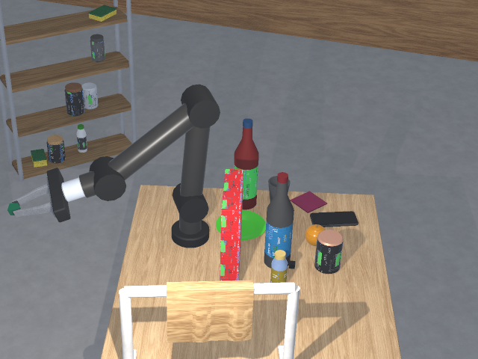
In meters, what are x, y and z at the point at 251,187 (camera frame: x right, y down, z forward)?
(0.038, 0.024, 2.685)

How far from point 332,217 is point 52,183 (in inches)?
34.41

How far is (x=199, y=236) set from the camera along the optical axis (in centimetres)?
254.9

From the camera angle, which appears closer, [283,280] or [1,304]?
[283,280]

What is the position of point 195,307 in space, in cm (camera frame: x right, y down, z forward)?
(-10.1, 29.6, 199.8)

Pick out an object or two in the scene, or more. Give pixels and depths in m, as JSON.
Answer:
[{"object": "box", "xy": [231, 224], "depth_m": 2.281}, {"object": "bottle", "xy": [278, 222], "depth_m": 2.395}]

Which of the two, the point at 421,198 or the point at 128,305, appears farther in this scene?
the point at 421,198

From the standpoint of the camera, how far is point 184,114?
2.331 meters

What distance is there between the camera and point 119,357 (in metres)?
2.185

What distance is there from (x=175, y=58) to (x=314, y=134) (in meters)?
1.146

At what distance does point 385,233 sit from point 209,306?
1945 mm

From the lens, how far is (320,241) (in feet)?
7.968

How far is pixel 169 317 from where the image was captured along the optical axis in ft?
6.585

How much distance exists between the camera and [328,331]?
228.3 centimetres

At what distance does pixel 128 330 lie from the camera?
203.0 cm

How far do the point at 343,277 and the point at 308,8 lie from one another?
126.41 inches

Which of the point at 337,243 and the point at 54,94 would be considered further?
the point at 54,94

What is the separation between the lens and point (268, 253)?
8.109 ft
